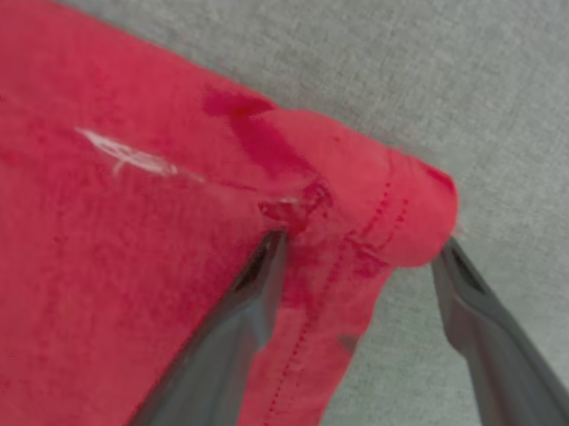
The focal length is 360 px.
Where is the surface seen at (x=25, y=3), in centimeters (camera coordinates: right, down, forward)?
(-5.1, -4.2, 8.0)

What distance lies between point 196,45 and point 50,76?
3.0cm

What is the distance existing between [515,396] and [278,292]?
57mm

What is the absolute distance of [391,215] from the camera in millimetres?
76

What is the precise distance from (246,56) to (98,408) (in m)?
0.099

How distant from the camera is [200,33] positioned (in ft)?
0.293

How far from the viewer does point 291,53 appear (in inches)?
3.64

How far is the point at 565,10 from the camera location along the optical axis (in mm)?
101

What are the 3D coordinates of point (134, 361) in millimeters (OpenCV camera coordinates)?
(-39, 39, 101)

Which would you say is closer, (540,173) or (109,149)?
(109,149)

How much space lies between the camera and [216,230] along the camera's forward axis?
96mm

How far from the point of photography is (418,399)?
12.4cm

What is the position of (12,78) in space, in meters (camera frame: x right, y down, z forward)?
(-0.053, -0.026, 0.080)

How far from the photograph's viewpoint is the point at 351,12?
0.093m

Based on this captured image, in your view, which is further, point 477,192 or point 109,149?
point 477,192

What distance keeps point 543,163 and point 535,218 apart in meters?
0.019

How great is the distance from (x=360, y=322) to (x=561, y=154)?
9.1 centimetres

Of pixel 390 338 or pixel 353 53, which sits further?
pixel 390 338

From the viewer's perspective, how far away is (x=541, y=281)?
0.121 meters

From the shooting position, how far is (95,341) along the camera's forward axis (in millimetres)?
97
